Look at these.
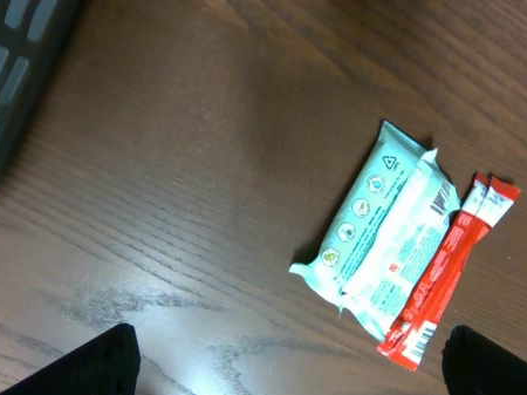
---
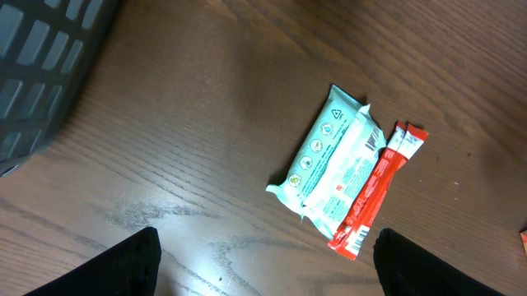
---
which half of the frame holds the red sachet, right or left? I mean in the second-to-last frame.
Right
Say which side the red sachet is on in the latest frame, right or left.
Right
